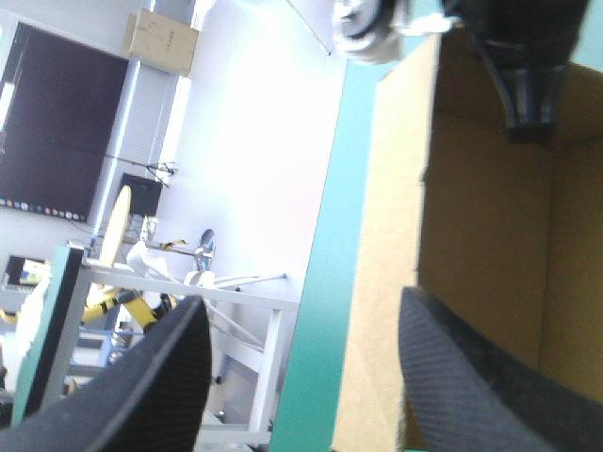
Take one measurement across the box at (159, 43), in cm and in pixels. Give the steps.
True size ≈ 59.5 cm
Opposite edges: (152, 65), (169, 18)
Apparent size = √((169 - 152)² + (65 - 18)²) = 50 px
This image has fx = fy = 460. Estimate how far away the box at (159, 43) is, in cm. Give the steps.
Depth = focal length · true size / apparent size = 460 · 59.5 / 50 = 547.4 cm
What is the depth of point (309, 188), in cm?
270.0
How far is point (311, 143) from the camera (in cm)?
281.8
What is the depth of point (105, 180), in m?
5.28
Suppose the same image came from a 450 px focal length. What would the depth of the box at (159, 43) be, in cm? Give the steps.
Depth = focal length · true size / apparent size = 450 · 59.5 / 50 = 535.5 cm
